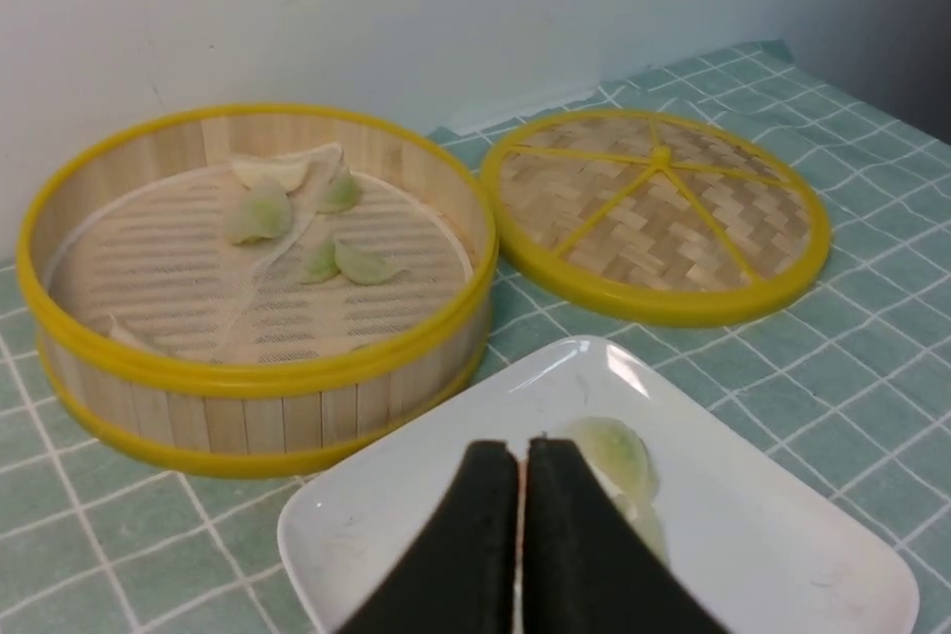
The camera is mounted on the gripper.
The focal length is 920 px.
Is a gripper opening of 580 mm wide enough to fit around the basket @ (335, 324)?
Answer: Yes
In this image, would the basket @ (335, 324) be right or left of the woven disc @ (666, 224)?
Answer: left
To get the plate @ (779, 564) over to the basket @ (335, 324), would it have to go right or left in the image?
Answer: left
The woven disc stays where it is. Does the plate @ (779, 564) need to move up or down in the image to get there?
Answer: up
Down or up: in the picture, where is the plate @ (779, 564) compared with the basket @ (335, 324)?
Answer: down
